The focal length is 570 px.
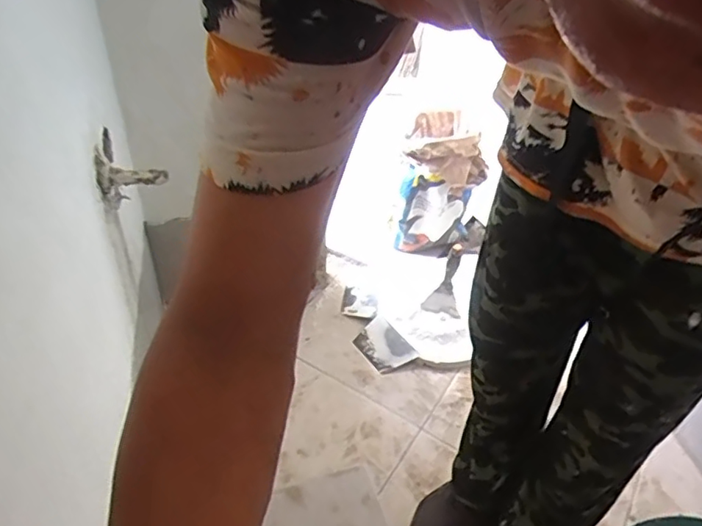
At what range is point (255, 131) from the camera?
0.248 metres

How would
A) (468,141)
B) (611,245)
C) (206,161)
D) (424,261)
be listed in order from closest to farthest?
(206,161) < (611,245) < (468,141) < (424,261)

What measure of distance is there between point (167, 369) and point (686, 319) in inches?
21.99

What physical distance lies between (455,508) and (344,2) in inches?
38.57

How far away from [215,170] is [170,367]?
0.346 ft

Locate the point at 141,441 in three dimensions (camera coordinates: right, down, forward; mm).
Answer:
(-106, 91, 286)

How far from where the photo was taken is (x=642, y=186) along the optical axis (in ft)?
1.836

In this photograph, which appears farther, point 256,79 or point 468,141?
point 468,141

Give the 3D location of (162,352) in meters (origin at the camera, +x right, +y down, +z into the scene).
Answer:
(-0.097, 0.046, 0.289)

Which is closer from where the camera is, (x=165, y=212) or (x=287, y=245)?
(x=287, y=245)

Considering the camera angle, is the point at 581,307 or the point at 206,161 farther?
the point at 581,307

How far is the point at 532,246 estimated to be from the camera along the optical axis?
67.1 centimetres

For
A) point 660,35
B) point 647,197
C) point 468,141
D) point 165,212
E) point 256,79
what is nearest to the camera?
point 660,35

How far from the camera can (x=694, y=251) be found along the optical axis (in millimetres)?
558

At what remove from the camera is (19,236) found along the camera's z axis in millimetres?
543

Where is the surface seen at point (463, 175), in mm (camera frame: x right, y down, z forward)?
(324, -251, 1643)

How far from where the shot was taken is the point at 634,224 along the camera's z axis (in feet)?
1.918

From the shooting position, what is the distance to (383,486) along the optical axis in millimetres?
1135

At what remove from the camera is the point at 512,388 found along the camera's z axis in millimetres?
870

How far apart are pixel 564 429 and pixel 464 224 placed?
1.265 metres

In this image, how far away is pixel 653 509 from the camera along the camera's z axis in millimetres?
1148

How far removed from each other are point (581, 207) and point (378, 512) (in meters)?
0.743

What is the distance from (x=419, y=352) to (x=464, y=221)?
77.2 centimetres
